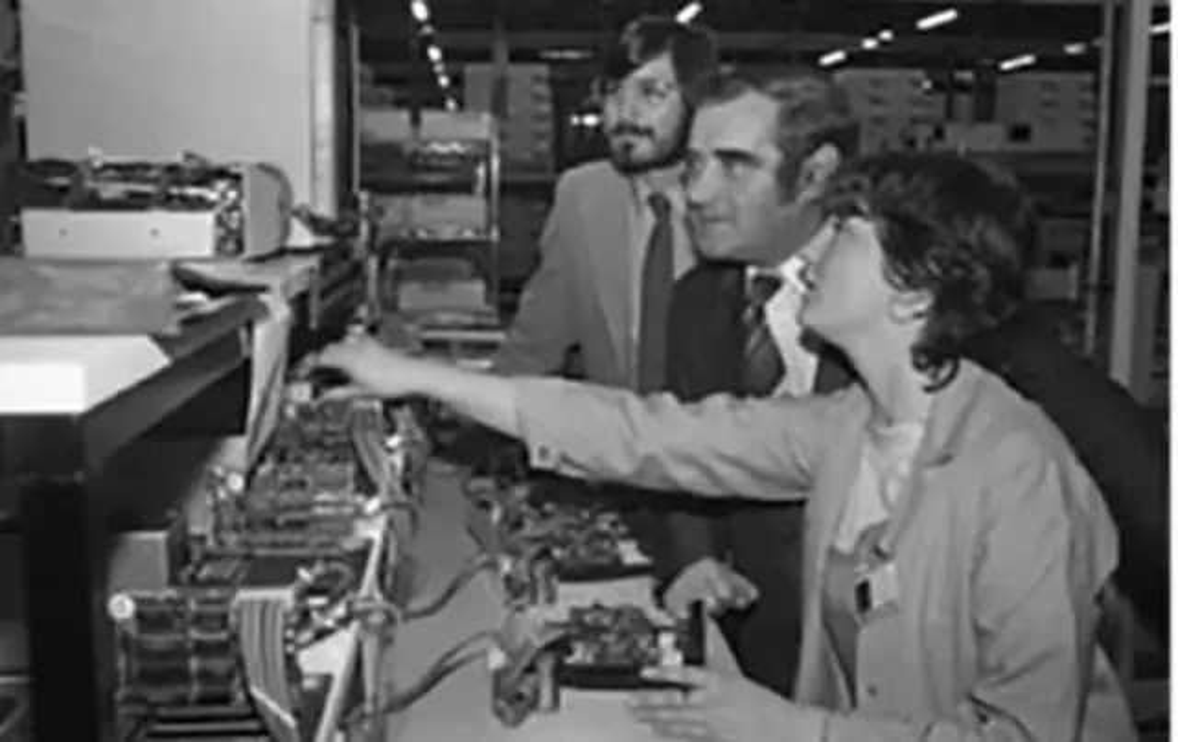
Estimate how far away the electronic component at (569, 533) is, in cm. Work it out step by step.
Edge pixels: (468, 481), (651, 567)
True size ≈ 34.9 cm
Size in the image = √((651 - 468)² + (567 - 481)²) = 202 px
Focal length ≈ 1590 px
Depth = focal length · true size / size in the image = 1590 · 34.9 / 202 = 274.7 cm
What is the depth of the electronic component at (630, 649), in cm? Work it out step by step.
Edge pixels: (554, 680), (691, 686)
True size ≈ 17.8 cm
Size in the image = √((691 - 554)² + (686 - 680)²) = 137 px
Depth = focal length · true size / size in the image = 1590 · 17.8 / 137 = 206.6 cm
